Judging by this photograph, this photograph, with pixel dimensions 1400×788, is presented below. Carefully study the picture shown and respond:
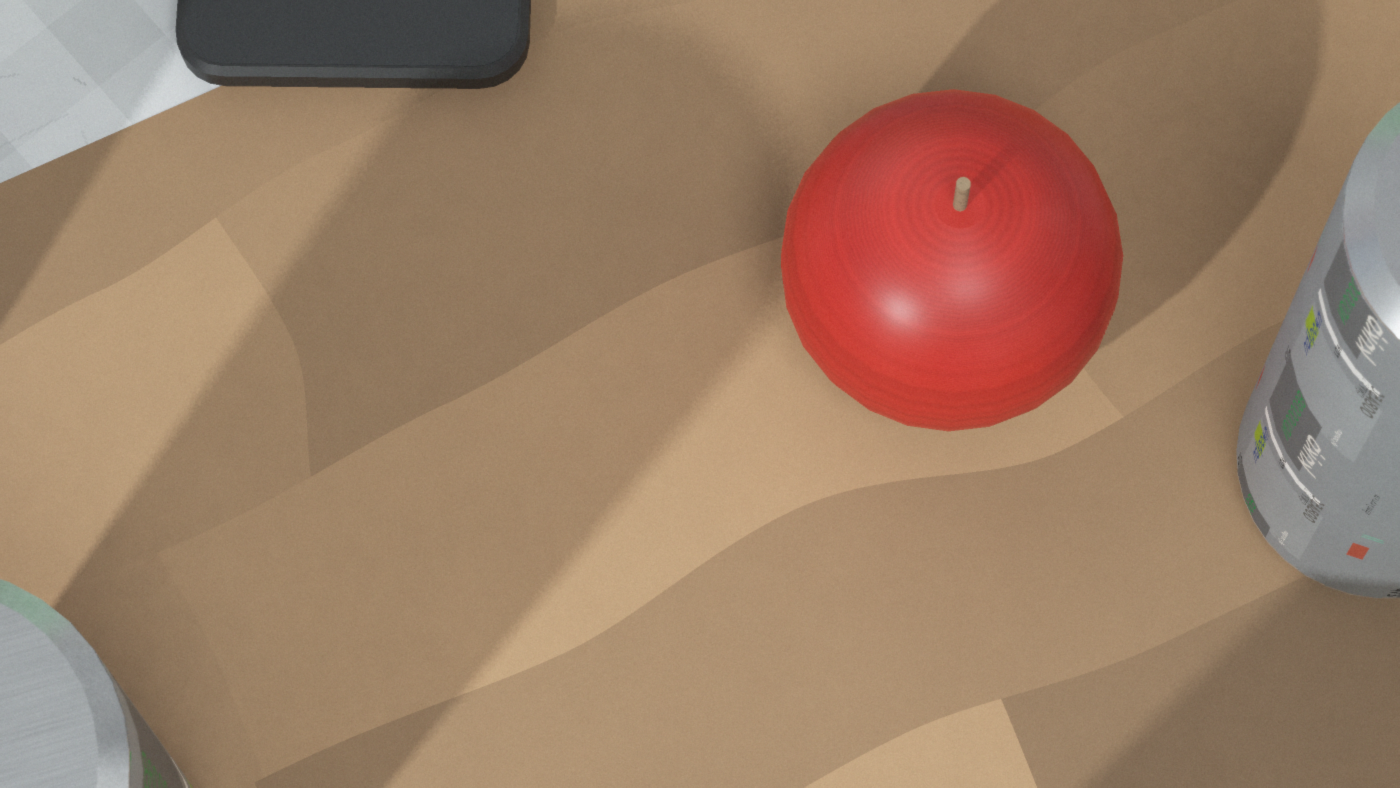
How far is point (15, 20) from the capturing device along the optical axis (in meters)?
0.71

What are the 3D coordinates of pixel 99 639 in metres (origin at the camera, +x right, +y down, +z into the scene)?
(-0.112, 0.046, 0.667)

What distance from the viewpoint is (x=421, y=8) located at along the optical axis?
697mm

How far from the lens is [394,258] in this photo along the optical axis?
69.0cm

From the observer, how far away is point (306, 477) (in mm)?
676

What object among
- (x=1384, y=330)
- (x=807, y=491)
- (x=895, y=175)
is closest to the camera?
(x=1384, y=330)

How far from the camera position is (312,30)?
2.283ft

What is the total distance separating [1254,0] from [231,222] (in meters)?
0.20

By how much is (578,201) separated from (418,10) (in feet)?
0.16

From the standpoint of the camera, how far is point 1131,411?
0.68 meters

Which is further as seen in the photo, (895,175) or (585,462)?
(585,462)

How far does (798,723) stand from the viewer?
0.66 metres

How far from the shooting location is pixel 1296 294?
60.7cm

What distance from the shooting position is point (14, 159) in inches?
27.46

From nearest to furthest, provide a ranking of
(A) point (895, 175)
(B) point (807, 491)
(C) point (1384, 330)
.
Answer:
1. (C) point (1384, 330)
2. (A) point (895, 175)
3. (B) point (807, 491)

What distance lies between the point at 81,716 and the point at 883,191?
0.587ft

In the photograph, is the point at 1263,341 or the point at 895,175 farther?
the point at 1263,341

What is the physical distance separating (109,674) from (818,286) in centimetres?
15.7

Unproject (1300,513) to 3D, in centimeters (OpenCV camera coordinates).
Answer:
(10.7, 2.1, 63.9)

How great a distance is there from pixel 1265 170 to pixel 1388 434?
124 millimetres

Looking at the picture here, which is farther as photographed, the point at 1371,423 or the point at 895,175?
the point at 895,175

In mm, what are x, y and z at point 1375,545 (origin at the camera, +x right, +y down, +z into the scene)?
(119, 27, 631)

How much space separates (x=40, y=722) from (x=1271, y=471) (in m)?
0.23
